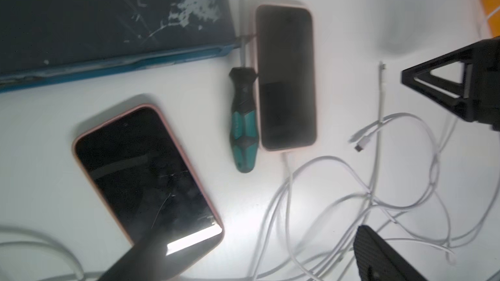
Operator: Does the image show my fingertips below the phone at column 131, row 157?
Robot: Yes.
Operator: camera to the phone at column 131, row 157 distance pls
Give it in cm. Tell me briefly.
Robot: It's roughly 19.5 cm from the lens.
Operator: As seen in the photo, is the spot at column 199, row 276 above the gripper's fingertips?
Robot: No.
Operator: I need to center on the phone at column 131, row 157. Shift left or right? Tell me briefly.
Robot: left
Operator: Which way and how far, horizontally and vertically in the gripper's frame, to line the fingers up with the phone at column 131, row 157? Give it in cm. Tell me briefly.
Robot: Move the gripper 11.5 cm left and 3.4 cm down.
